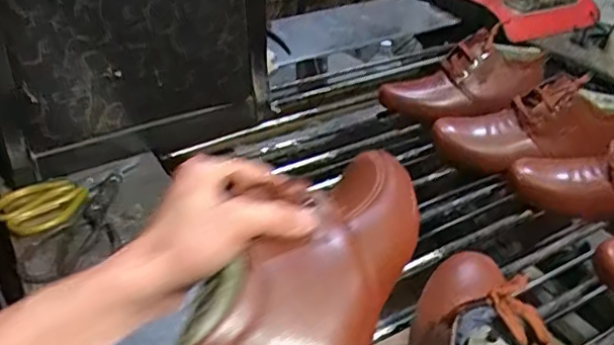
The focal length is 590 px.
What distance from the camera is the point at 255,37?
34.69 inches

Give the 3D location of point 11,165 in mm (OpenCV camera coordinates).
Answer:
(-397, -9, 786)

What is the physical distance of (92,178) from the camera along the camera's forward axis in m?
0.81

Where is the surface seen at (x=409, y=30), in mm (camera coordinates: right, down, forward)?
(242, -335, 1404)

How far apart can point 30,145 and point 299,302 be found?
53.7 centimetres

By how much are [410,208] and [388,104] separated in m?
0.53

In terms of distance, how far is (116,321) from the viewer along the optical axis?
1.232ft

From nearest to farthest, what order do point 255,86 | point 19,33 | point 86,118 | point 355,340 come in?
point 355,340 → point 19,33 → point 86,118 → point 255,86

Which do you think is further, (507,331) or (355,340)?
(507,331)

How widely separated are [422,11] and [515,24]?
0.25 metres

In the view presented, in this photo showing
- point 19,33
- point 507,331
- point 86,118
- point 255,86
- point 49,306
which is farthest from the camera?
point 255,86

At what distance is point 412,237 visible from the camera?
48.2 centimetres

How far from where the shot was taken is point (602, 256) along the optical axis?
25.50 inches

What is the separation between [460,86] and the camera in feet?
3.21

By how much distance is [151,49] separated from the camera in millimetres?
787

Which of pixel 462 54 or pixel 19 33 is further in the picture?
pixel 462 54

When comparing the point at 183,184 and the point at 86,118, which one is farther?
the point at 86,118

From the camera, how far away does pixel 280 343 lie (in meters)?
0.38

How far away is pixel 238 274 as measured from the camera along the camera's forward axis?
0.40 meters

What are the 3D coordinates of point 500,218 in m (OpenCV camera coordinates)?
(0.260, 0.062, 0.794)

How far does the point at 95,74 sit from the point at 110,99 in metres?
0.04

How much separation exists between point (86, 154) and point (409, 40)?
0.87 meters

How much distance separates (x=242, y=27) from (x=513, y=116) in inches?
16.47
